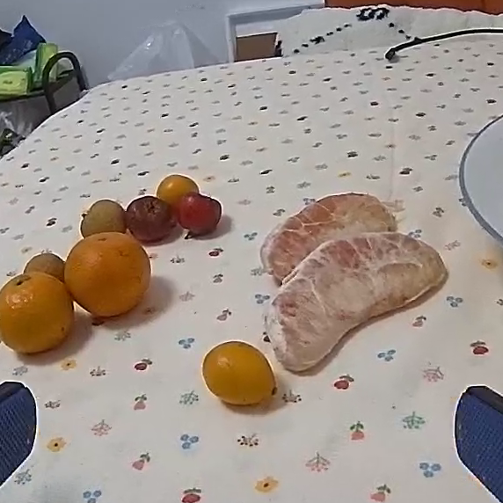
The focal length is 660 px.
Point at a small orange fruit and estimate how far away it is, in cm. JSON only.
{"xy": [240, 372], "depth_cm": 24.2}
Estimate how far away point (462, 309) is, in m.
0.268
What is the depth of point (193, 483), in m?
0.220
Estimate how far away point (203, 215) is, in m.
0.359
